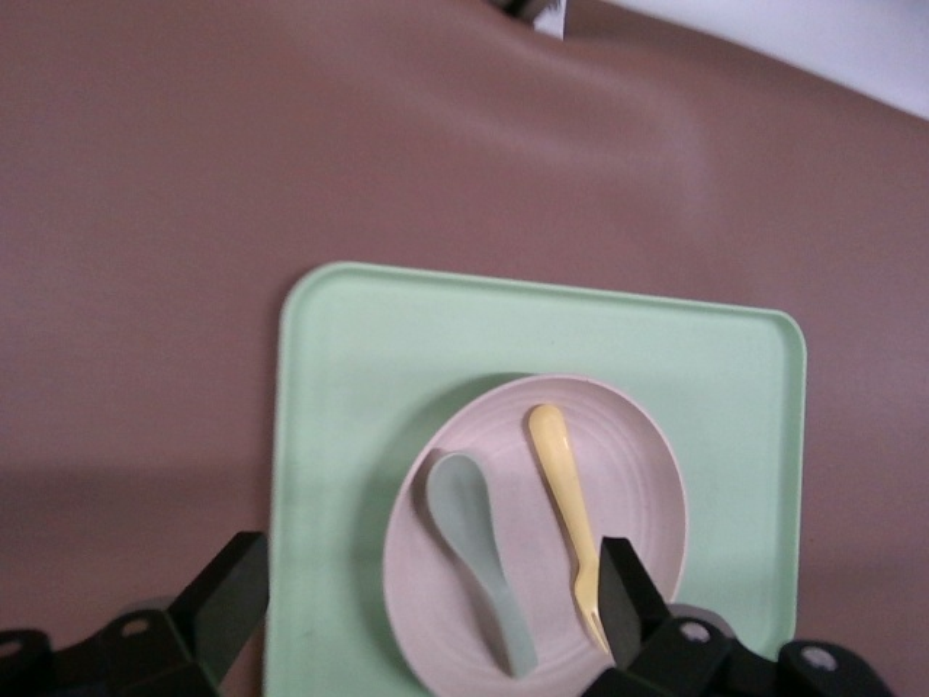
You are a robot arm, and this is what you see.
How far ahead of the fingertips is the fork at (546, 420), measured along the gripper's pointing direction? around 15.9 centimeters
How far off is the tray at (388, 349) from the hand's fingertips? around 15.5 centimeters
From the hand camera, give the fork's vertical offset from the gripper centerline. up by 1.1 centimeters
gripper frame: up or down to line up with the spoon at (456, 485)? down
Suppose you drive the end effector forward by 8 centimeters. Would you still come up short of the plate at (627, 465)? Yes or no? yes
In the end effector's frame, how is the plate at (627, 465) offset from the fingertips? right by 10.9 centimeters, down by 2.3 centimeters and forward by 18.6 centimeters
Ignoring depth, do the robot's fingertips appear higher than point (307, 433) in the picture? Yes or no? no
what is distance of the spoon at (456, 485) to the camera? around 30.9 centimeters
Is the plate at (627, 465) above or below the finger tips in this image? above
